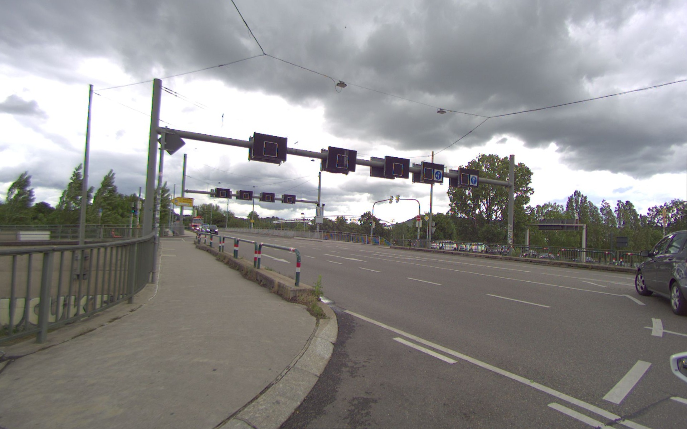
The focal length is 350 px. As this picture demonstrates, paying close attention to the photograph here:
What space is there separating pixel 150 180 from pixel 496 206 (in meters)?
75.2

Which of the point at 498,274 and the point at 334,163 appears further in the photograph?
the point at 334,163

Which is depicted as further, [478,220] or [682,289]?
[478,220]

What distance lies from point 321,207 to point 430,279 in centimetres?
4583

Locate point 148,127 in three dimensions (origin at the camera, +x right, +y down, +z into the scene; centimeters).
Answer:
(-911, -396, 1626)

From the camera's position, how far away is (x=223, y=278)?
8404 millimetres

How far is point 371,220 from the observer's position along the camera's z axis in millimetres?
51437

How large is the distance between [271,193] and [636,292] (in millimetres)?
46568

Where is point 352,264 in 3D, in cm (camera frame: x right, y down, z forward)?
(23, 173, 1341)

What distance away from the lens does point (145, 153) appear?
16.2m

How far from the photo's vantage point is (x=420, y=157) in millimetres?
23433

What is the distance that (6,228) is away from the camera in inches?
1191

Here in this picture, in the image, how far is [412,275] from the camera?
415 inches

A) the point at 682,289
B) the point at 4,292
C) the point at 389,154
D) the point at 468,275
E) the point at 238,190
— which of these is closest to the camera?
the point at 682,289

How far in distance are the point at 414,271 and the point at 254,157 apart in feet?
37.9

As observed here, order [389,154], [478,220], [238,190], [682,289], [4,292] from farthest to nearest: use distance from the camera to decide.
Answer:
[478,220]
[238,190]
[4,292]
[389,154]
[682,289]

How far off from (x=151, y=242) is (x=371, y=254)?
12512 millimetres

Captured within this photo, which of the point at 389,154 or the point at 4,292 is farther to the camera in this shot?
the point at 4,292

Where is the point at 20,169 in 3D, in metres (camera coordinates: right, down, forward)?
(-32.22, -4.52, 34.92)

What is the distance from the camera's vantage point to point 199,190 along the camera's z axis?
47237 millimetres

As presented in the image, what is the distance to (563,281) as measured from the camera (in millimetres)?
10292

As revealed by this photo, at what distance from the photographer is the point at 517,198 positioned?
216ft

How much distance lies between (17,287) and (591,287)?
34452 millimetres
